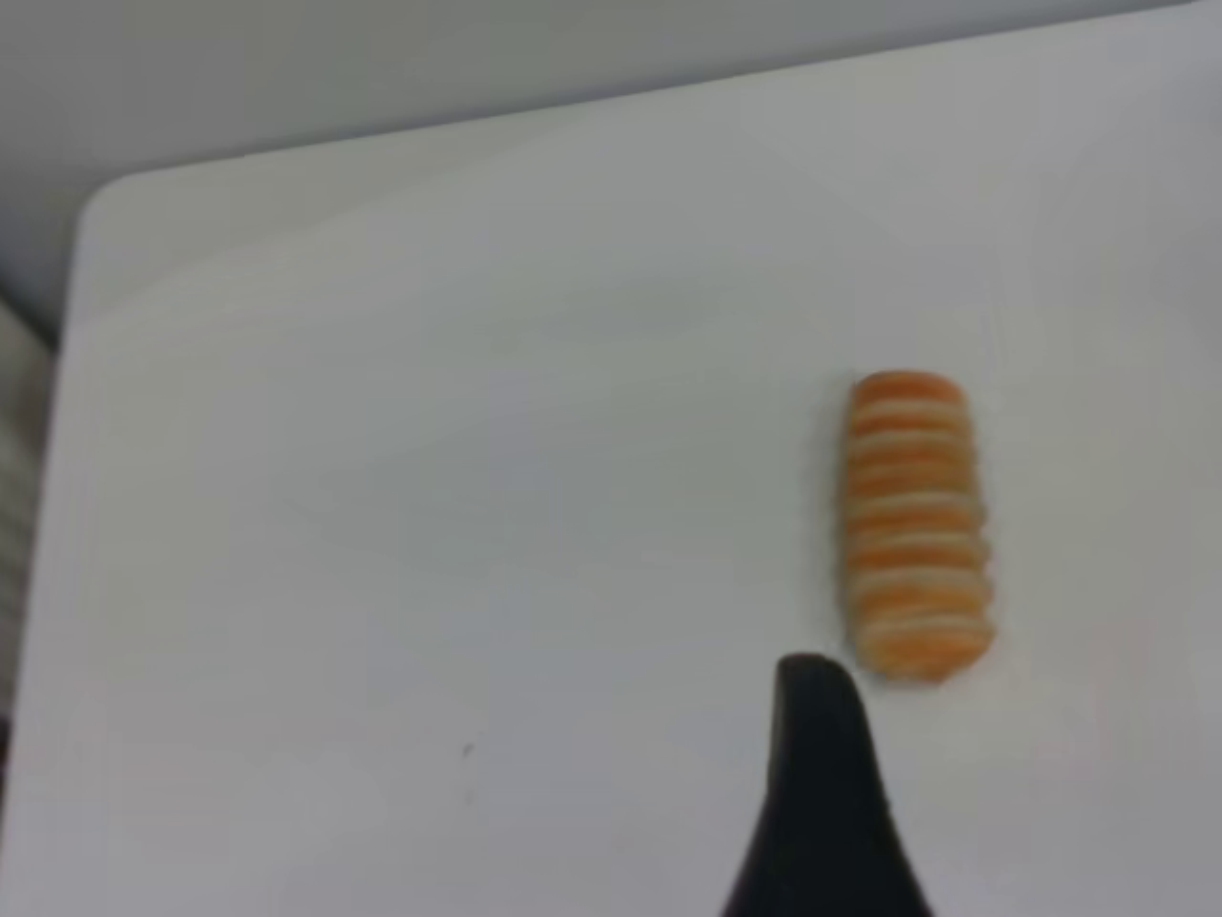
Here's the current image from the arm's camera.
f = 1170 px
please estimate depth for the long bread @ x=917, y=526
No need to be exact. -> 51 cm
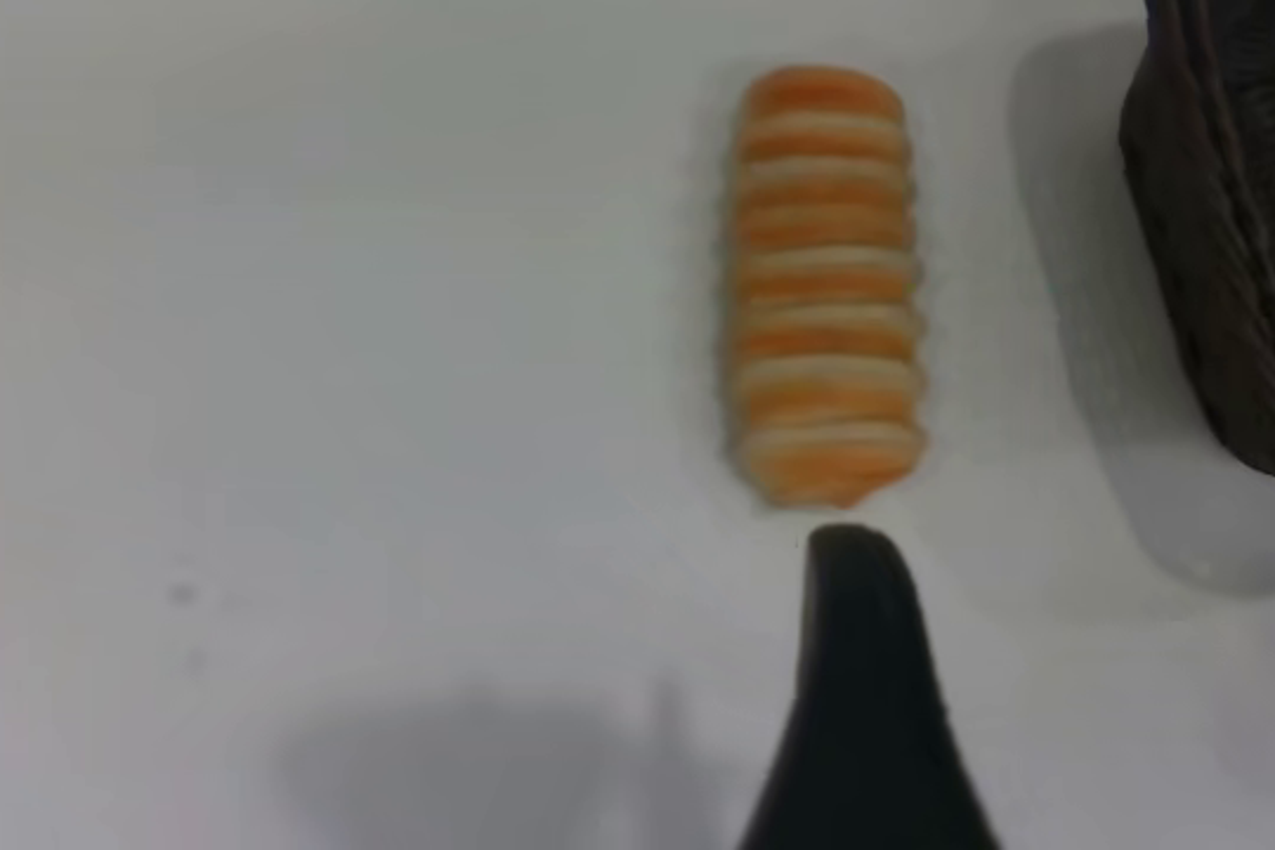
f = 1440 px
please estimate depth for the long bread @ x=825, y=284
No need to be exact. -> 46 cm
